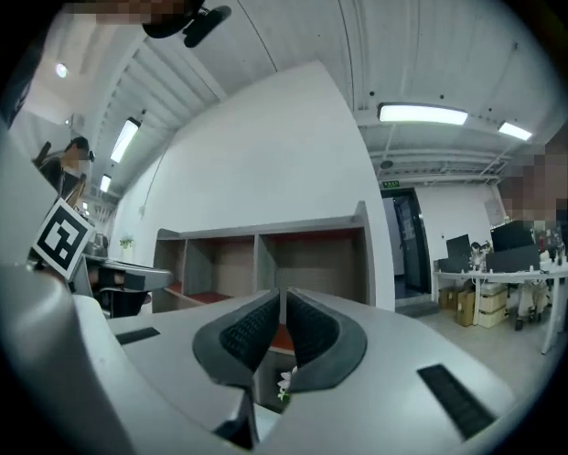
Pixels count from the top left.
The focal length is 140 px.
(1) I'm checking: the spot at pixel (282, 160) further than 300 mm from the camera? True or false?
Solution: True
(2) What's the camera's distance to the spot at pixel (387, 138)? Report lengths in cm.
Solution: The depth is 149.1 cm.
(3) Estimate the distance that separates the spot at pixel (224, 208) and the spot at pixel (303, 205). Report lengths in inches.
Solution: Approximately 14.1 in.
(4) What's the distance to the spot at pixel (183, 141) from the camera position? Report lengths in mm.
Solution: About 1101 mm.
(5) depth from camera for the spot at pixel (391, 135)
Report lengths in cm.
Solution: I'd say 136.5 cm.
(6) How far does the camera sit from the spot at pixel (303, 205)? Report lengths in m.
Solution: It's roughly 0.458 m from the lens.
